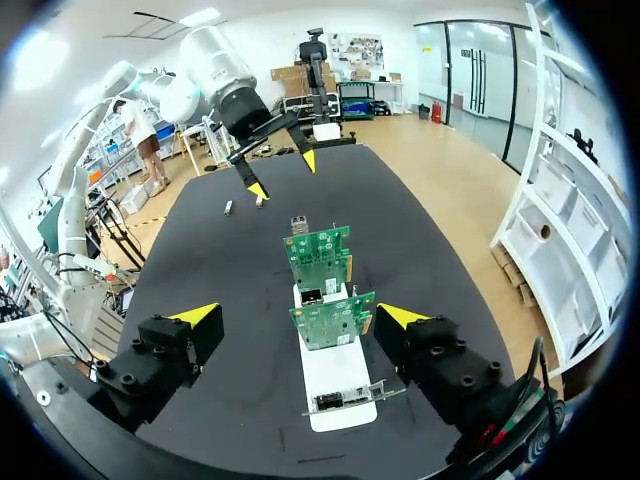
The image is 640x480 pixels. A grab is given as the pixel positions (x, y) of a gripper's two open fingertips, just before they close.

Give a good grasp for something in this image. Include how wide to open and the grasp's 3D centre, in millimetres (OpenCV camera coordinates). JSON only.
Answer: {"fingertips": [[281, 314], [382, 307]], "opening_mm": 88, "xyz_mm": [23, 68, 169]}

